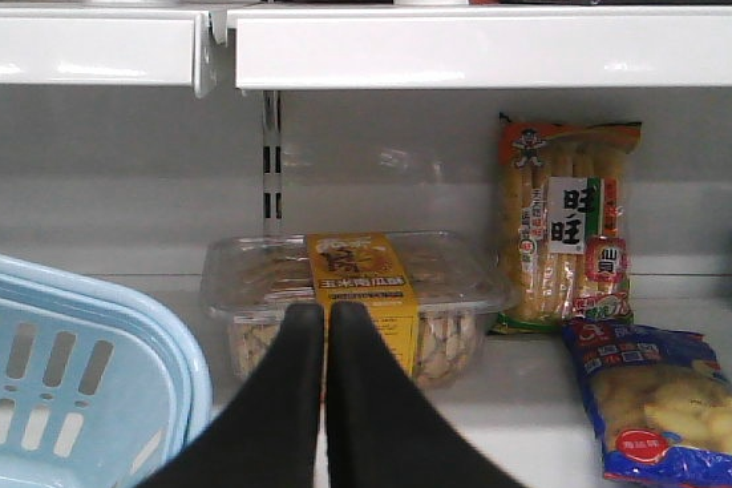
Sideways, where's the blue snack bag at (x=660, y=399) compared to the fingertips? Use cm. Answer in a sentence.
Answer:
Laterally, the blue snack bag at (x=660, y=399) lies away from the gripper tips by 22.8 cm right.
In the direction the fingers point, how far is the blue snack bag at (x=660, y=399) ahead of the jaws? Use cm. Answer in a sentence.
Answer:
The along-axis distance from the fingertips to the blue snack bag at (x=660, y=399) works out to 26.4 cm.
